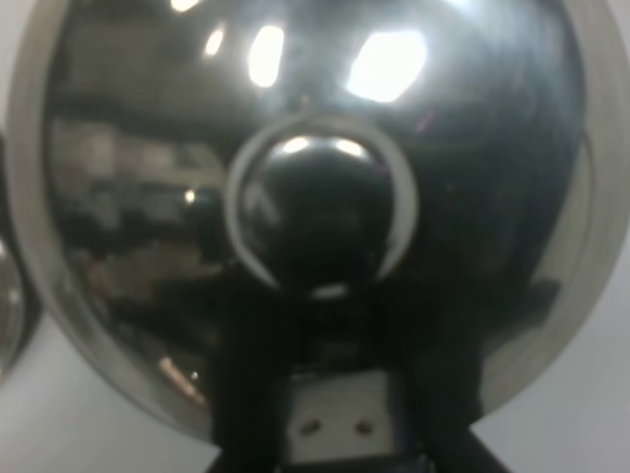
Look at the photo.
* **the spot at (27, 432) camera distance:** 22.1 centimetres
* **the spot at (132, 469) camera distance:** 24.7 centimetres
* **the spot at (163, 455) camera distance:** 25.2 centimetres
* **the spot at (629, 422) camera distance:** 25.4 centimetres
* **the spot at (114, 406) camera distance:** 23.7 centimetres
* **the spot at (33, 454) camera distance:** 22.4 centimetres
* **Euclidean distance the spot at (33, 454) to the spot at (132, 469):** 3.6 centimetres
